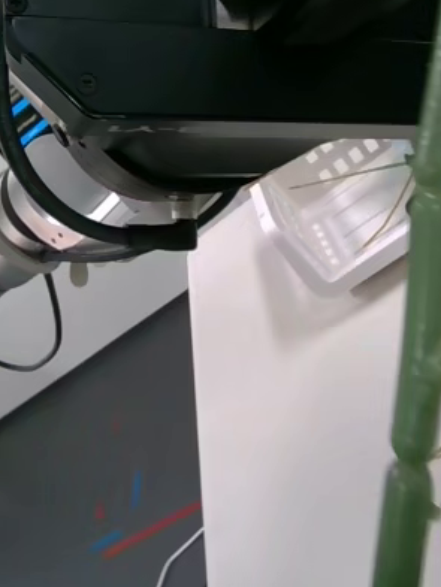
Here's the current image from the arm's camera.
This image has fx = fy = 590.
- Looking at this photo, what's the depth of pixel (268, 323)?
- 72 cm.
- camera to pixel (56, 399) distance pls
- 286 cm.
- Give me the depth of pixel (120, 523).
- 191 cm.
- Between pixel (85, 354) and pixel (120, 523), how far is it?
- 115 cm.
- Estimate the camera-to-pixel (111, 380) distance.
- 265 cm.
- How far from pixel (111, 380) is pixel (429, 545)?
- 234 cm.
